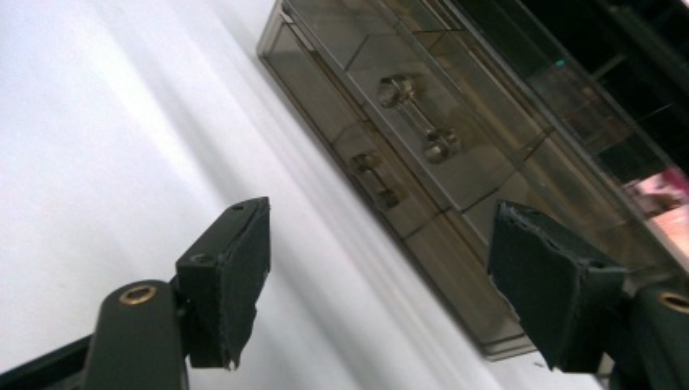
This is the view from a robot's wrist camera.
Tell me which of point x=34, y=241 and the smoked box at x=455, y=155 sits nearer to the lens. point x=34, y=241
Tell me which of point x=122, y=91 and point x=306, y=164 sits nearer to the lens. point x=122, y=91
Estimate how far from the lens point x=385, y=156 is. Give it in mm. No need to be exact. 193
How far away from the viewer does point x=330, y=85 sit? Give it in mm. No need to be exact. 201
What's the distance from my viewpoint to point x=363, y=72? Give it in mm. No need to be exact. 186
